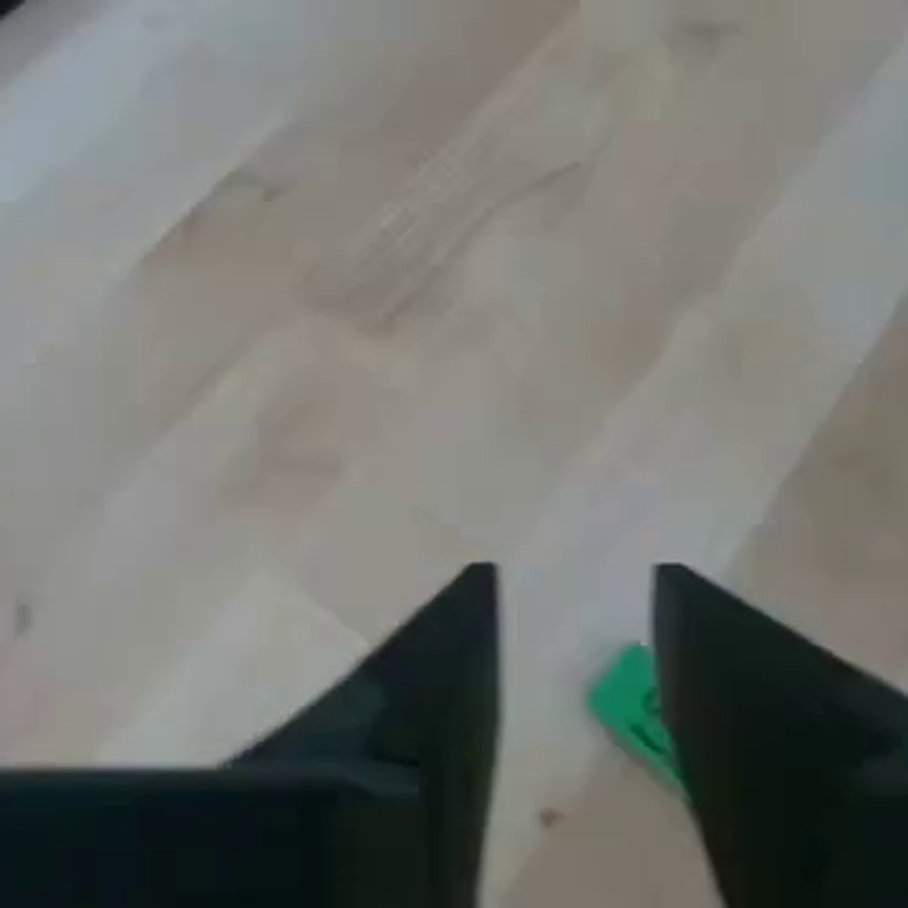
**Question:** Need to align with the small green eraser @ (626, 704): what's my horizontal and vertical correction?
a) 1.7 cm right / 6.0 cm down
b) 1.7 cm right / 6.0 cm up
**Answer:** a

